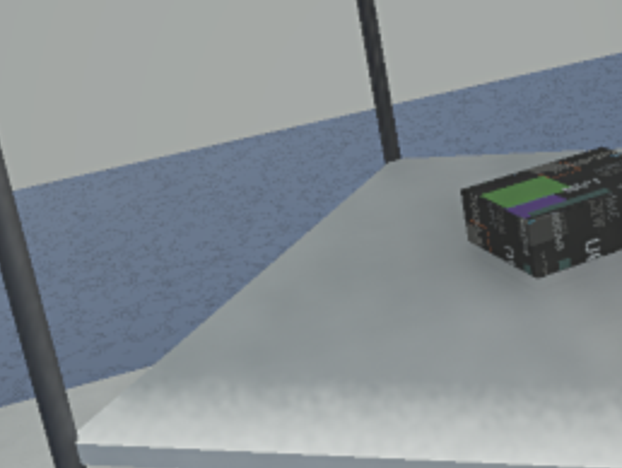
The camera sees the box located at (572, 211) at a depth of 0.541 metres.
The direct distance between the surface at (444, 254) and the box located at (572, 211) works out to 0.078 metres.
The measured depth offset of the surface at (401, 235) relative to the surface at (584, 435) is 0.223 metres.
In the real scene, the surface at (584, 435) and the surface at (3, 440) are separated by 0.693 metres, point to point.
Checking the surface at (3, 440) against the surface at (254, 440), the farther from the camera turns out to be the surface at (3, 440).
